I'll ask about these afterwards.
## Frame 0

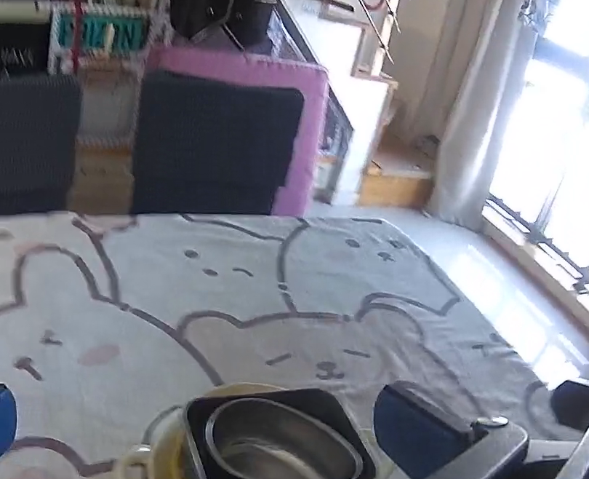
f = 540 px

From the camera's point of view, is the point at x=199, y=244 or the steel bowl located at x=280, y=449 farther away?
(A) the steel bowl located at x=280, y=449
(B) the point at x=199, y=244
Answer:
(B) the point at x=199, y=244
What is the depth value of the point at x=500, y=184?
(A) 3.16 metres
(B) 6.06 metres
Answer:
(A) 3.16 metres
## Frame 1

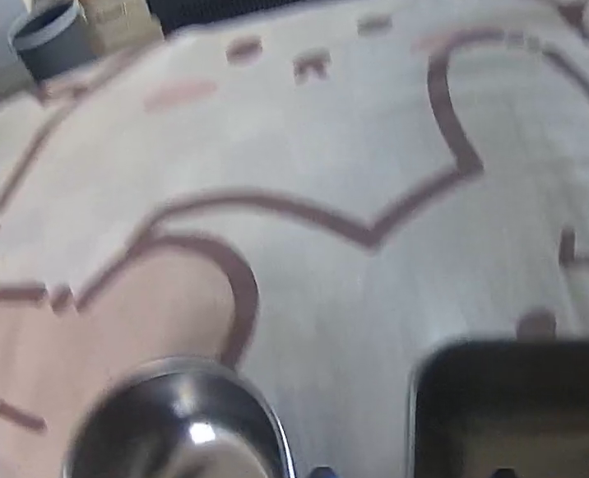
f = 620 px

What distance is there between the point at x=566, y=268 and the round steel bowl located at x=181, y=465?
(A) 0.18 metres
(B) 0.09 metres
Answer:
(A) 0.18 metres
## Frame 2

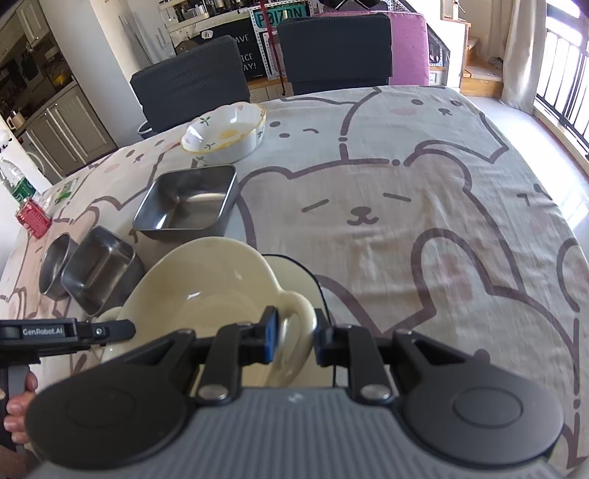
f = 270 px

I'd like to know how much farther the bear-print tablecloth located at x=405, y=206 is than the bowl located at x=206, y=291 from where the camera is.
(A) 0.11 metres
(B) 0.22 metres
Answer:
(A) 0.11 metres
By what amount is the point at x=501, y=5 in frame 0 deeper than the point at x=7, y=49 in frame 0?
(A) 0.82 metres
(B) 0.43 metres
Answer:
(A) 0.82 metres
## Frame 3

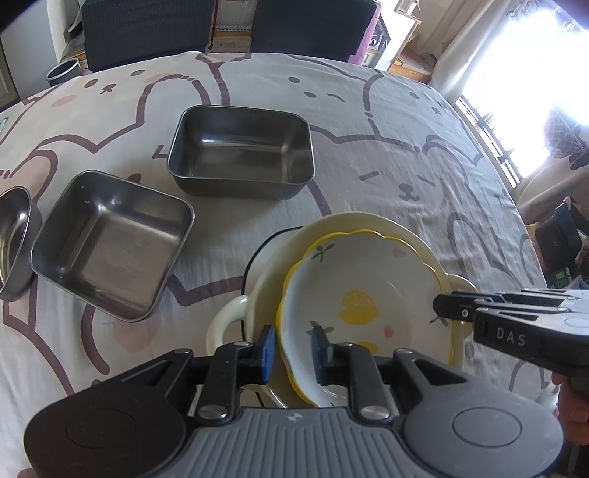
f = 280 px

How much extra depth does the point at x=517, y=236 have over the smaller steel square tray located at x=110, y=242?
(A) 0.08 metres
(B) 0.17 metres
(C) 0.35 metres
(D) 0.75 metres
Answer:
(B) 0.17 metres
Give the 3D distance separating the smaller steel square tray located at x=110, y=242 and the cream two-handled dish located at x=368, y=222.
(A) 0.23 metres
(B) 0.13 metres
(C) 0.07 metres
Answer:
(A) 0.23 metres
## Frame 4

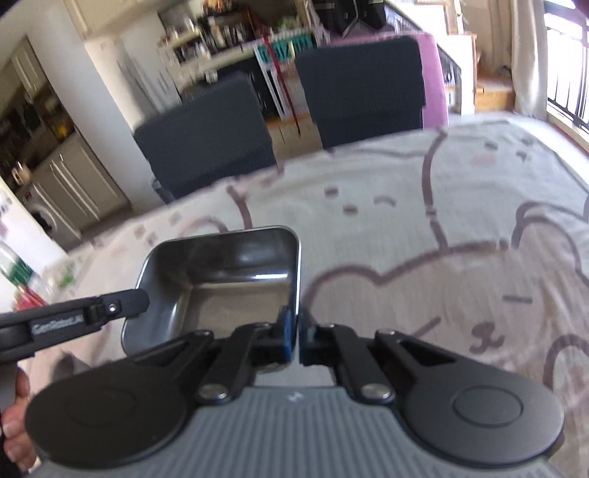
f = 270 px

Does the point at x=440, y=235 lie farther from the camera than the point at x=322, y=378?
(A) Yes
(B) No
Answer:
(A) Yes
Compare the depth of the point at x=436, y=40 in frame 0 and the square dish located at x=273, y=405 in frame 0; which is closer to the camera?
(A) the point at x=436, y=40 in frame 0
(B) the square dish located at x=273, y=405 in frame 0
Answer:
(B) the square dish located at x=273, y=405 in frame 0
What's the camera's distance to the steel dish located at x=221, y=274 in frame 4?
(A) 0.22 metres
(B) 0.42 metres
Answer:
(A) 0.22 metres
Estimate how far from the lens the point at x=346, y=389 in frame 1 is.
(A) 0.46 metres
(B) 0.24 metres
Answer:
(B) 0.24 metres
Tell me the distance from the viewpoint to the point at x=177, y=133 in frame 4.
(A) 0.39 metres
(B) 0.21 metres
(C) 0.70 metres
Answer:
(C) 0.70 metres
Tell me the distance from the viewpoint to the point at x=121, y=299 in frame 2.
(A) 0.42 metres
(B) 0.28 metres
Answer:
(B) 0.28 metres
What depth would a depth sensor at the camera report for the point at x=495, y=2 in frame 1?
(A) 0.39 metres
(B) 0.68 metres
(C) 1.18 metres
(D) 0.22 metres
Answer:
(A) 0.39 metres
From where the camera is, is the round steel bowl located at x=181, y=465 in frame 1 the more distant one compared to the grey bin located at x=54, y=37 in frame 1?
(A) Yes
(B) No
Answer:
(B) No
